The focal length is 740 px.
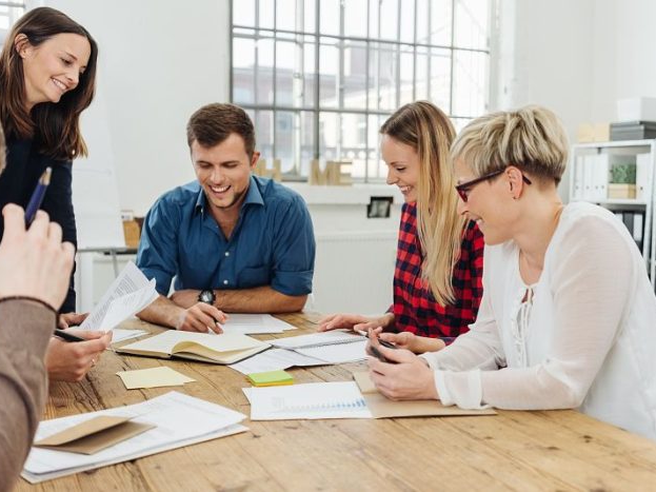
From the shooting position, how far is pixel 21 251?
844 mm

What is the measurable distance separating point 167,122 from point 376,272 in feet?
5.76

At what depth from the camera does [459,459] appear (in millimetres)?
1111

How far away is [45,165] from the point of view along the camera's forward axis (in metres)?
2.42

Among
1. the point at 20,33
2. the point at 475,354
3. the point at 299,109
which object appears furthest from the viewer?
the point at 299,109

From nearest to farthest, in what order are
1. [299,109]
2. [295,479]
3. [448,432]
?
[295,479], [448,432], [299,109]

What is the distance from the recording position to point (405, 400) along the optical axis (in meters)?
1.40

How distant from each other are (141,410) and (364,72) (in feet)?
14.7

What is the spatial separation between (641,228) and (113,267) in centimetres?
351

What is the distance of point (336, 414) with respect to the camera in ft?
4.38

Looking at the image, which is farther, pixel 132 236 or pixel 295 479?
pixel 132 236

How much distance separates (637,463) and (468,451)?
9.9 inches

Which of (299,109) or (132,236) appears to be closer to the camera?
(132,236)

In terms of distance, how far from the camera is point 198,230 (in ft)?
8.65

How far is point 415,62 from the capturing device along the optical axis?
5.68 metres

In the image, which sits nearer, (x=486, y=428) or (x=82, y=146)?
(x=486, y=428)

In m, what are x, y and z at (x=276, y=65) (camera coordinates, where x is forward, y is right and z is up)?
(5.18, -0.36, 1.26)

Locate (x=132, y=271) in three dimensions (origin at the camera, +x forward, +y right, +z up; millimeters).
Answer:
(1936, -513, -66)

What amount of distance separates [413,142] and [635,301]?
3.22 feet

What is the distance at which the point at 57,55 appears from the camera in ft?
7.57

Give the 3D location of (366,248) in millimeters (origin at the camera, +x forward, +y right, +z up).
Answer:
(5152, 273, -15)

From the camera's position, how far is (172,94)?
4573mm

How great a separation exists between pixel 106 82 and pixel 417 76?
2.42 metres
